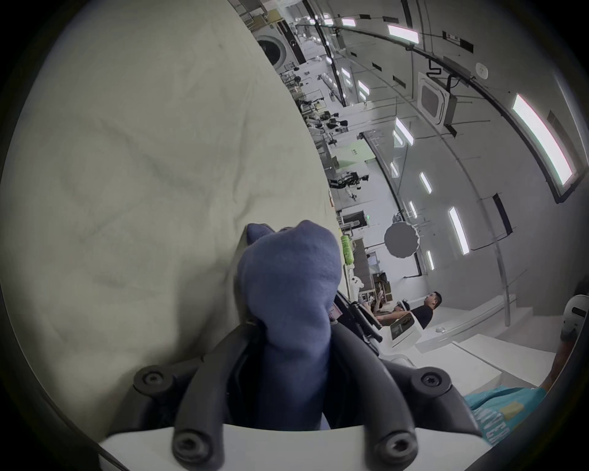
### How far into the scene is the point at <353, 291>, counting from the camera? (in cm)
75.7 centimeters.

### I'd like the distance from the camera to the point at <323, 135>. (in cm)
Its depth is about 466.5 centimeters.

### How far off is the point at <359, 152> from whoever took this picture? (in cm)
Approximately 510.1 centimeters.

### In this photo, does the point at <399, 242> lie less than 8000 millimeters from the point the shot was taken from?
yes

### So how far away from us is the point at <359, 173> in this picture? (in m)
That's 4.942 meters.

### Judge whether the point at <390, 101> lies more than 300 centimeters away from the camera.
yes

